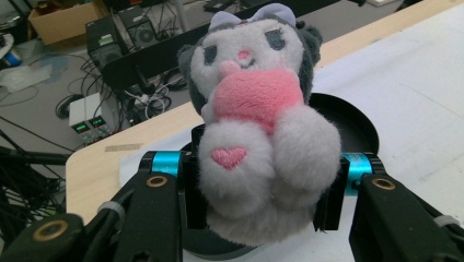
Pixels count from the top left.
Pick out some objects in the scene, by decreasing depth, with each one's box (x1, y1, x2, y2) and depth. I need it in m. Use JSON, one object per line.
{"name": "cardboard box", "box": [28, 1, 107, 45], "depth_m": 1.874}
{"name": "black computer tower", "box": [118, 5, 158, 49], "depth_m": 1.431}
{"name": "black computer tower", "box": [86, 16, 128, 72], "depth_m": 1.252}
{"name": "white power supply", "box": [69, 93, 116, 144], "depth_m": 1.199}
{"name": "black round plate", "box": [310, 93, 379, 154], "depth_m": 0.336}

